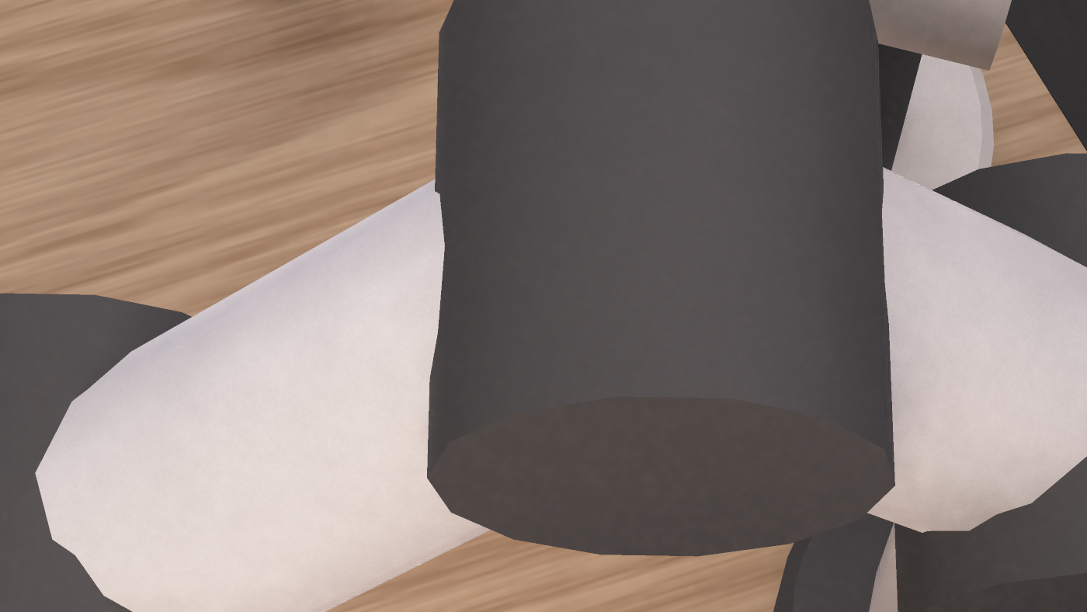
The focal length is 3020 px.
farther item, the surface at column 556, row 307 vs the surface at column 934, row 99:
The surface at column 934, row 99
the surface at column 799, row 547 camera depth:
32.7 in
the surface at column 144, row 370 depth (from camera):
24.9 in
